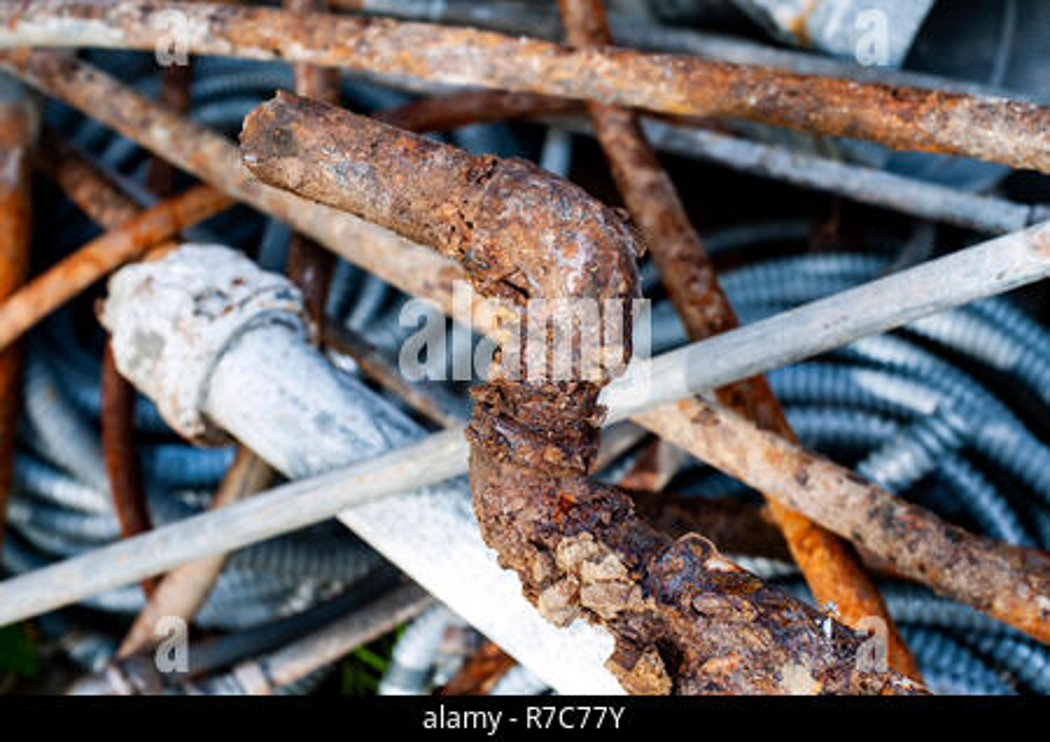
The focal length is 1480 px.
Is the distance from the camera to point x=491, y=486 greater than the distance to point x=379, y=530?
no
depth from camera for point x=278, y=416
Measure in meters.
0.94
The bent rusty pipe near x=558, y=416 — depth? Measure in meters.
0.70
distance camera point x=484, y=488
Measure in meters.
0.70
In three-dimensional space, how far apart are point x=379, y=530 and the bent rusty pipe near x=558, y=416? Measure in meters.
0.23
